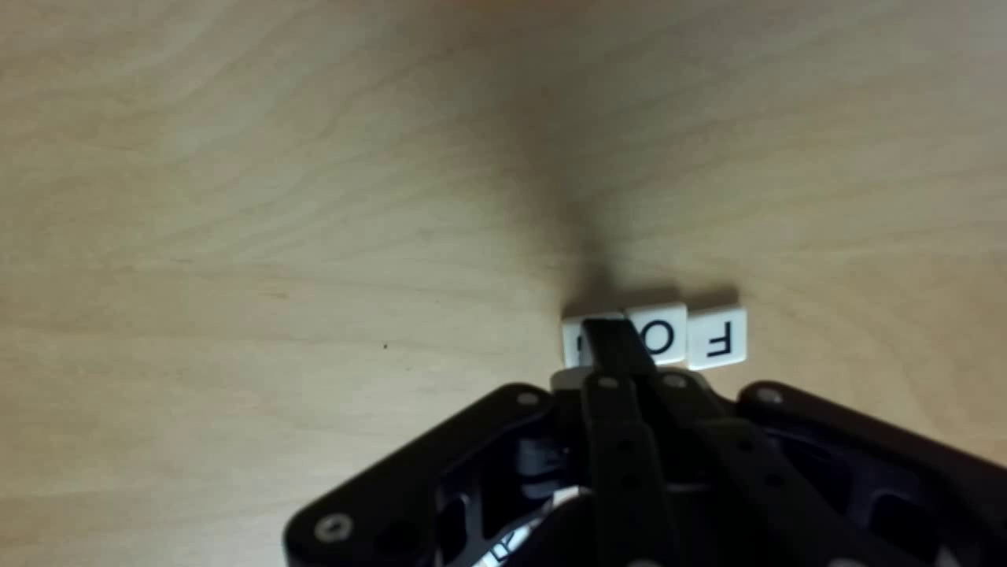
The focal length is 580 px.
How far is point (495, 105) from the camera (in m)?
0.148
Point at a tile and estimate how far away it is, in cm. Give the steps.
Pixel: (718, 325)
Opposite edges: (716, 308), (718, 366)
Size in pixels = sqrt((718 - 716)^2 + (366 - 308)^2) = 58 px
Actual size ≈ 1.9 cm
Depth = focal length * actual size / size in pixels = 580 * 1.9 / 58 = 19.0 cm
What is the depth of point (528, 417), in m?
0.114
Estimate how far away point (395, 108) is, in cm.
14.5
